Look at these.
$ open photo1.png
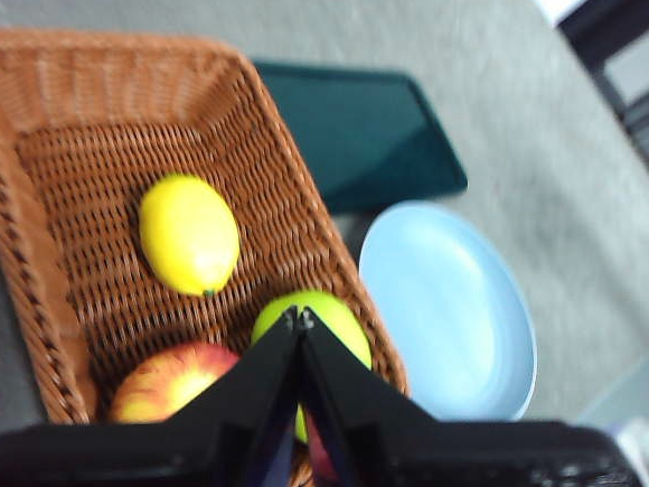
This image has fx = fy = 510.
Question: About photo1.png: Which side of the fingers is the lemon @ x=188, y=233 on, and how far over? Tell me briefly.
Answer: It comes to 63 millimetres to the left.

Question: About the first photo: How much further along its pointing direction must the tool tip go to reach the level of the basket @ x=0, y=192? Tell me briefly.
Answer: 120 millimetres from the fingertips.

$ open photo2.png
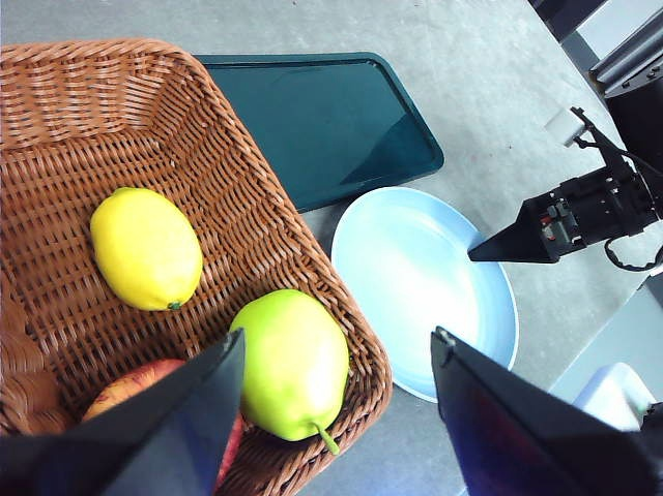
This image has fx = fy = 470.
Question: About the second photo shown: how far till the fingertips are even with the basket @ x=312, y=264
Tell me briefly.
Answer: Something like 175 millimetres.

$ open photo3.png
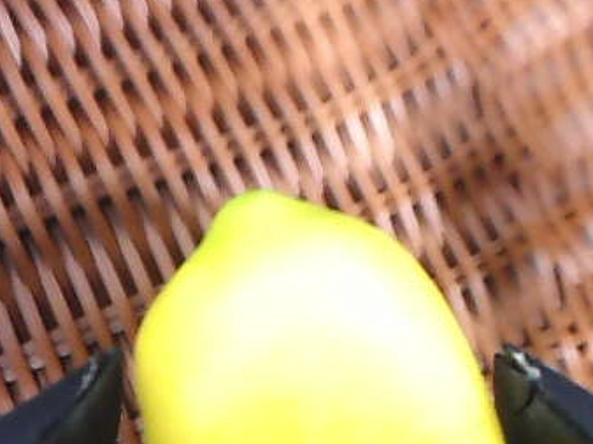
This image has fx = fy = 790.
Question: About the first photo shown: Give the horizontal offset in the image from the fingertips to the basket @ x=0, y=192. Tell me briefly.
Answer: 143 millimetres to the left.

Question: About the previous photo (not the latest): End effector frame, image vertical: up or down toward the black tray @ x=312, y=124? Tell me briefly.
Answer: Move the hand up.

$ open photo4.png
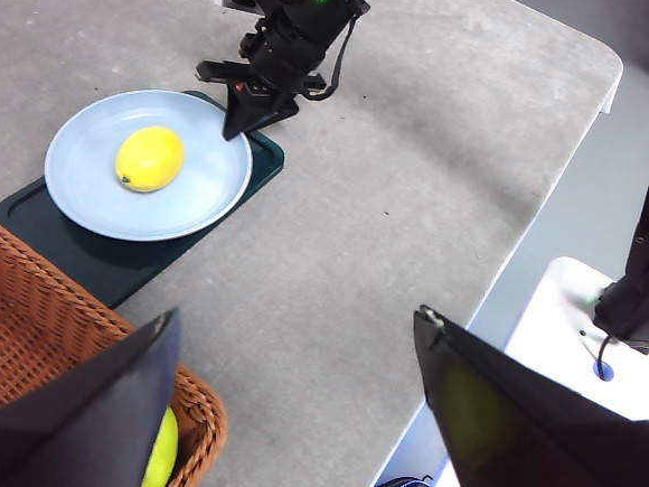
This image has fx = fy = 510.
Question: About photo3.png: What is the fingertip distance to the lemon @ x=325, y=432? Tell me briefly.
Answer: 30 millimetres, roughly.

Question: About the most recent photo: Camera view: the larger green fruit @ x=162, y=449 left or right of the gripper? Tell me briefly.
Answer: Easy: left.

